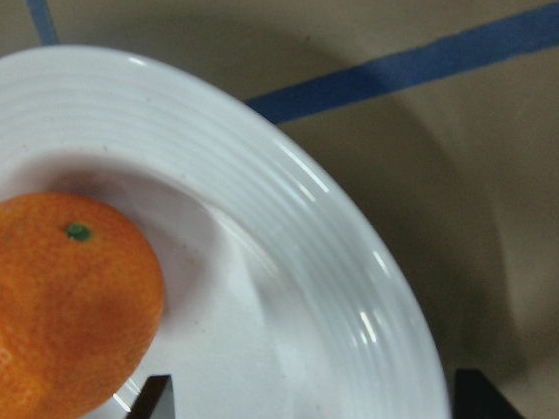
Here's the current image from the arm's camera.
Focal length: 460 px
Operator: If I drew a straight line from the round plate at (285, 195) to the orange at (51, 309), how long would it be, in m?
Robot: My estimate is 0.07 m.
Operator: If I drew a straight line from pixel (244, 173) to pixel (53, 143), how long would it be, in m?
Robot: My estimate is 0.07 m.
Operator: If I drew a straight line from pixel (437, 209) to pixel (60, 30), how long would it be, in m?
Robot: My estimate is 0.15 m.
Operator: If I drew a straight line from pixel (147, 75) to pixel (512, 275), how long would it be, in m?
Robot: My estimate is 0.11 m.
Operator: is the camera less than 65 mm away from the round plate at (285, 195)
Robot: no
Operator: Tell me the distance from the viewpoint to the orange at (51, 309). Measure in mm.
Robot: Estimated at 123 mm.
